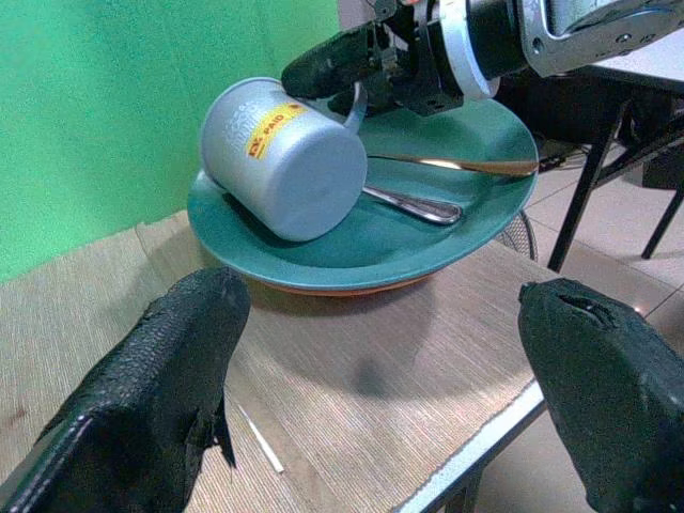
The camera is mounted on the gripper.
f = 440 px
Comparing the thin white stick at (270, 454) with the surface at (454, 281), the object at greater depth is the surface at (454, 281).
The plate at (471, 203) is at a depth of 27.2 cm.
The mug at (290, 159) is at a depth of 22.8 cm.
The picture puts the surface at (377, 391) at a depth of 24.2 cm.
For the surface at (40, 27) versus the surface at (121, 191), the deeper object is the surface at (121, 191).
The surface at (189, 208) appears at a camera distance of 27.9 cm.
